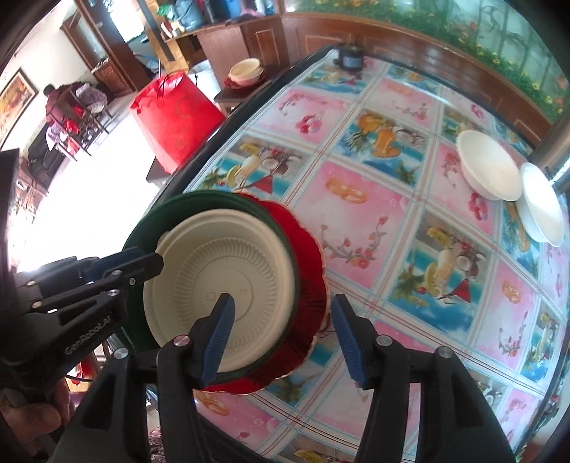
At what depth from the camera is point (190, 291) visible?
203 millimetres

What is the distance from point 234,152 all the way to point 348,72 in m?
0.32

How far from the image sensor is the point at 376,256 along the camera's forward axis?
0.23m

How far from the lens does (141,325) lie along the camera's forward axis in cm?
16.6

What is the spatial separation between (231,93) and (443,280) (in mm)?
1019

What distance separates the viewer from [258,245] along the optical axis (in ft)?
0.62

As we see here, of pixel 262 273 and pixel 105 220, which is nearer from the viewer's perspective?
pixel 262 273

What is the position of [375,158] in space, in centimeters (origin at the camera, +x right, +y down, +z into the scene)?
(12.6, -11.3, 26.7)

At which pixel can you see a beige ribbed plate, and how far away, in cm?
(221, 263), 20.5 cm

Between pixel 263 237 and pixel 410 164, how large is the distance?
234 millimetres

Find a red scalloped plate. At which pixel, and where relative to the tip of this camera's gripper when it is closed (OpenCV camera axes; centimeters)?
(306, 249), offset (2.0, -2.9, 6.6)

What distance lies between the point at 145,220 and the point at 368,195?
249 mm

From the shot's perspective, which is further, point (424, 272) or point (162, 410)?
point (424, 272)

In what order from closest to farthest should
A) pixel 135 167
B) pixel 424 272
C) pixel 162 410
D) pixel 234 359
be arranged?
pixel 162 410, pixel 234 359, pixel 424 272, pixel 135 167

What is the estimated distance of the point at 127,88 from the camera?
214.2cm

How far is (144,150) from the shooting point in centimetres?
151.0

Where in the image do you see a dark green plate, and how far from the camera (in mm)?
[200, 198], 193 mm

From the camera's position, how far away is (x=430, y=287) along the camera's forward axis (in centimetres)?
20.2

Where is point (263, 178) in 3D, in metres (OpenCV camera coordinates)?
(-0.025, -0.083, 0.282)

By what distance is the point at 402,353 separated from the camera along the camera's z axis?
0.215 feet
